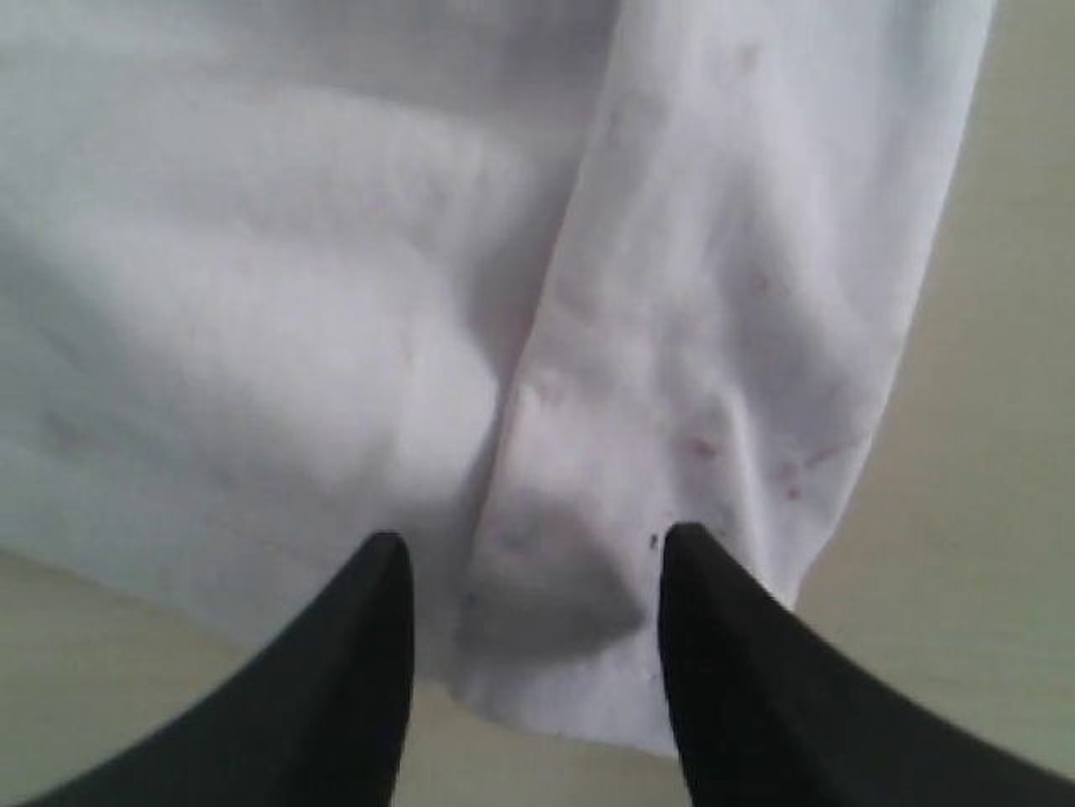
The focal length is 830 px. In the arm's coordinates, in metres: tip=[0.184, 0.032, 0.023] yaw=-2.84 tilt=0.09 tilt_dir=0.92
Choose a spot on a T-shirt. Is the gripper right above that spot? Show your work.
T-shirt: at (571, 589)
Where the gripper would land: (552, 515)
Error right in the picture ≈ 0.004 m
Error up in the picture ≈ -0.014 m
Picture right, in the arm's axes = (cos(yaw), sin(yaw)) = (cos(-2.84), sin(-2.84)) = (-0.955, -0.297)
Picture up, in the arm's axes = (-sin(yaw), cos(yaw)) = (0.297, -0.955)
Move = error right × picture right + error up × picture up = 0.004 × (-0.955, -0.297) + (-0.014) × (0.297, -0.955) = (-0.008, 0.012) m
Target = tip + move = (0.184, 0.032) + (-0.008, 0.012) = (0.176, 0.044) m
Length of the move = √((-0.008)² + 0.012²) = 0.014 m
Lined up (within 0.02 m)? 0.014 < 0.02, so yes
